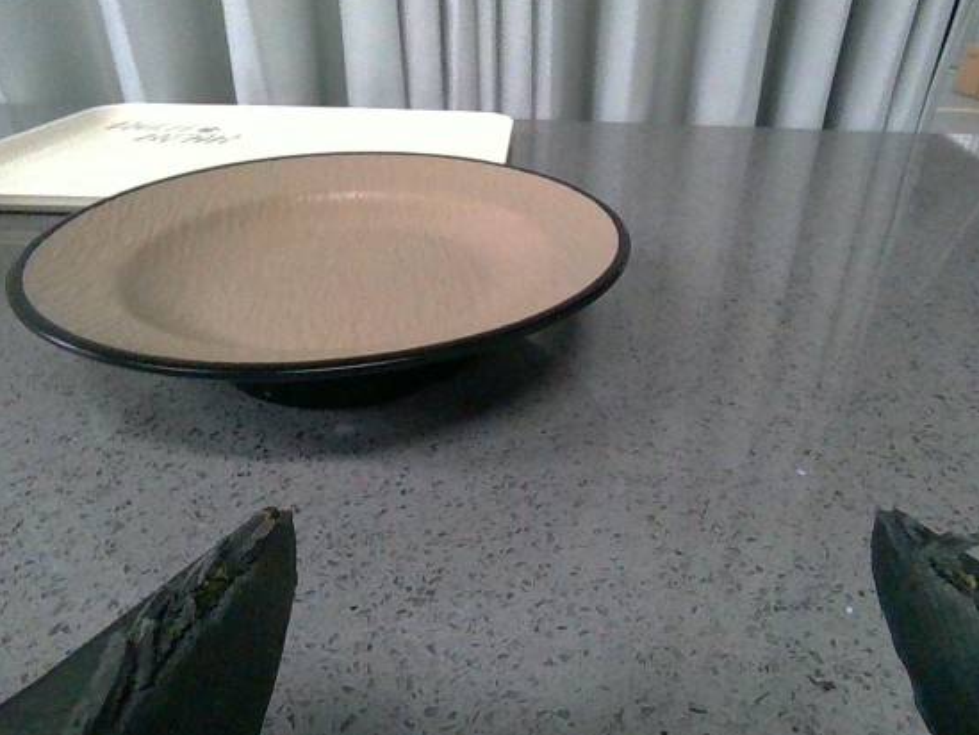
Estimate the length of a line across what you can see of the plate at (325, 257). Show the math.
True size: about 19.6 cm
Edge pixels: (8, 297), (624, 265)
Size in pixels = sqrt((624 - 8)^2 + (297 - 265)^2) = 617 px
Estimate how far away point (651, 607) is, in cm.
17.9
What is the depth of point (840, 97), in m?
0.689
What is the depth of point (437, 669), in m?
0.163
